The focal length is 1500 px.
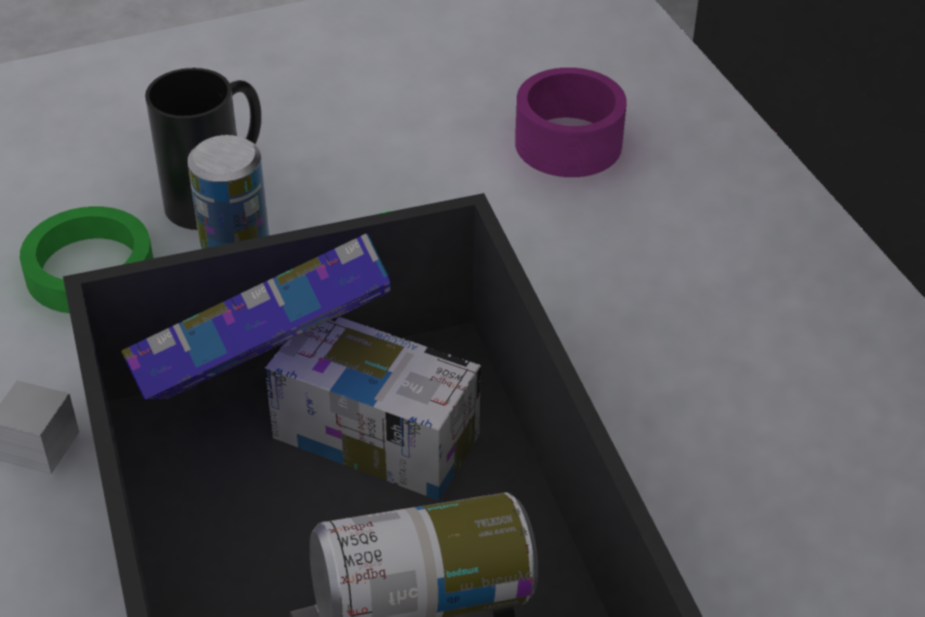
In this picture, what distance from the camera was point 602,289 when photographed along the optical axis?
118.6 centimetres

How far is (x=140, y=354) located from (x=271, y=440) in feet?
0.476

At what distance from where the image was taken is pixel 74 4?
2624mm

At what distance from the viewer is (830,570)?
3.256 ft

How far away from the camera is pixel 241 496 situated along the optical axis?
1.029m

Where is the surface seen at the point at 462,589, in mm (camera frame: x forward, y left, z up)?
(852, 0, -159)

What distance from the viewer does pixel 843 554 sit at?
3.286 ft

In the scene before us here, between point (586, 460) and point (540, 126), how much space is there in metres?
0.408

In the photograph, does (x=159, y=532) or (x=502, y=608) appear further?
(x=159, y=532)

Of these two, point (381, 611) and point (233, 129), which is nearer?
point (381, 611)

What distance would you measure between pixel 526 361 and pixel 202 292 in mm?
231

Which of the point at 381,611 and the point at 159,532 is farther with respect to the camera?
the point at 159,532

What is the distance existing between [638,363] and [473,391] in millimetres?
163

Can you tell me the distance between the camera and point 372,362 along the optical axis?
3.348 feet

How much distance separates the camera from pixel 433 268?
3.618 ft

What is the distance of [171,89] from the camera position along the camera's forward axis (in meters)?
1.206

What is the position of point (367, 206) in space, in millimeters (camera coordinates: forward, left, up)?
(1256, 79, 85)
